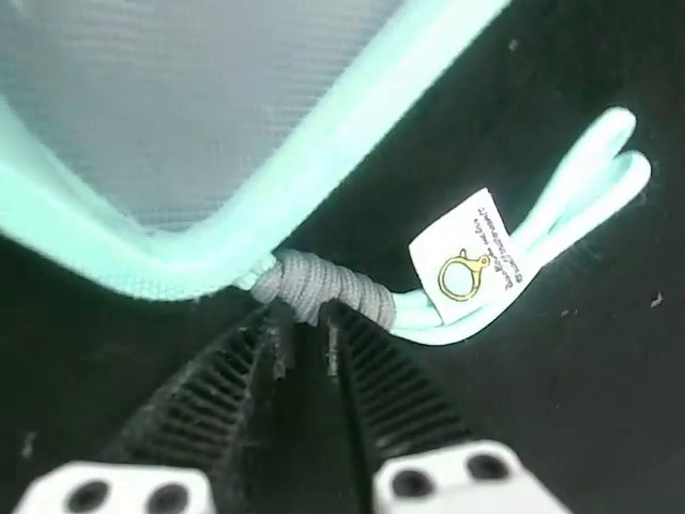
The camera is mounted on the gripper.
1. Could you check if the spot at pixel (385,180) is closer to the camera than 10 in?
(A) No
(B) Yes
(B) Yes
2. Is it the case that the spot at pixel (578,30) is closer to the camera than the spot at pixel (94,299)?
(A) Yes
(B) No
(B) No
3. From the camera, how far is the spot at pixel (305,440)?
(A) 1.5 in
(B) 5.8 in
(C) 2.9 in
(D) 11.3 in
(B) 5.8 in
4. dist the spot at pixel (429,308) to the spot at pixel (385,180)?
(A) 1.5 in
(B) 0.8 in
(A) 1.5 in
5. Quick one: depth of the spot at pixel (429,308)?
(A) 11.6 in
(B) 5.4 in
(B) 5.4 in
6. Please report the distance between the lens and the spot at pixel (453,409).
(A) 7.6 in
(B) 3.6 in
(B) 3.6 in
